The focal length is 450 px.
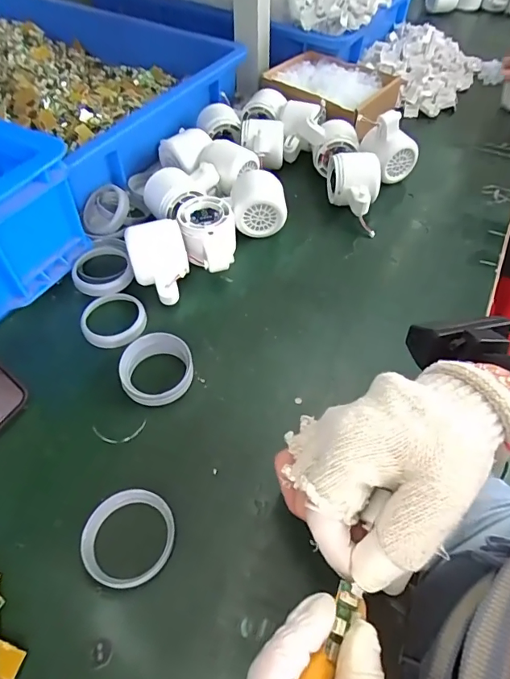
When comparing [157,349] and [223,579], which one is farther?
[157,349]

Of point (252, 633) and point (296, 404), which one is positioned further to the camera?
point (296, 404)

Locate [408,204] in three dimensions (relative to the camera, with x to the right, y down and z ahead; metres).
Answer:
(0.188, -0.166, 0.534)

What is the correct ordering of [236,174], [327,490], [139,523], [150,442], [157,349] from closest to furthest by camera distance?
[327,490] → [139,523] → [150,442] → [157,349] → [236,174]

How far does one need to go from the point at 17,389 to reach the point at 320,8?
0.687 metres

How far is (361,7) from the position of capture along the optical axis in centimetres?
68.9

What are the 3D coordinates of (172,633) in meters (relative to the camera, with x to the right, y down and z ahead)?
(-0.049, 0.175, 0.280)

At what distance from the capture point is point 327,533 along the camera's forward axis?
233 mm

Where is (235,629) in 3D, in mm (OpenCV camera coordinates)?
(-11, 176, 284)

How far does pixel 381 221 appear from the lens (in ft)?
1.672

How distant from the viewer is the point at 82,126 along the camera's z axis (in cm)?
55.7

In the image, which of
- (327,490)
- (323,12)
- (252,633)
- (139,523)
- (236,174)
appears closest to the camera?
(327,490)

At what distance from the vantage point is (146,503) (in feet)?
1.077

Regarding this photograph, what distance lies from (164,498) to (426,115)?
0.669m

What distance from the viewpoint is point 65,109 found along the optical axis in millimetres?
600

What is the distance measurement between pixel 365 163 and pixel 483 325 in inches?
10.81

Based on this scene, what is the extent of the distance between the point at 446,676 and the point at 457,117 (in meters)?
0.728

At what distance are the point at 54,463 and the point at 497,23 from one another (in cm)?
133.2

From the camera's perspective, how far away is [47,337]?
0.422 metres

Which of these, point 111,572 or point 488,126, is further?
point 488,126

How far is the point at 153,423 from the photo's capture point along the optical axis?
367 mm

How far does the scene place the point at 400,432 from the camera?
0.749 feet

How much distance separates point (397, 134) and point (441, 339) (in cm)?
32.7
